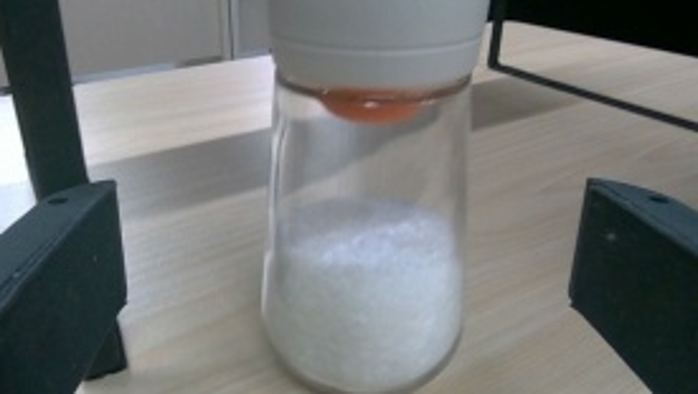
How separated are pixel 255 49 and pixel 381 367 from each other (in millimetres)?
1594

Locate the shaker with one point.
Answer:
(374, 153)

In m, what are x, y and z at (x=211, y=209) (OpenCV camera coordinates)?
(-0.076, 0.007, 0.300)

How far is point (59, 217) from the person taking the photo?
0.079 m

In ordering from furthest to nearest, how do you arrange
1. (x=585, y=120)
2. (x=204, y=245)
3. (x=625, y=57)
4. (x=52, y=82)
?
(x=625, y=57)
(x=585, y=120)
(x=204, y=245)
(x=52, y=82)

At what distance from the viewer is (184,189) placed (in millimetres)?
321

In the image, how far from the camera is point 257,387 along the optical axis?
0.193 m

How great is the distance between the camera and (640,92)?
0.536m

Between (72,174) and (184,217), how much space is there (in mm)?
146

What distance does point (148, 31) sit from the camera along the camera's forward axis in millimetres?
1470

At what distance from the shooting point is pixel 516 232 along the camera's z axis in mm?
295

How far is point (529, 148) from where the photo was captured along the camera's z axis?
0.400 meters

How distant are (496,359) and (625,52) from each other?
60.5 cm

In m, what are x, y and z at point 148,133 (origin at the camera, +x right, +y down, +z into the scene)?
(-0.149, -0.047, 0.397)

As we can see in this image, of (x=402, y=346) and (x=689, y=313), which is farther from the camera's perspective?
(x=402, y=346)

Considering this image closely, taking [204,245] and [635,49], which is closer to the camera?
[204,245]

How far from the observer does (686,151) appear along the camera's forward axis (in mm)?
405

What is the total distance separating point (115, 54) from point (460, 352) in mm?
1482
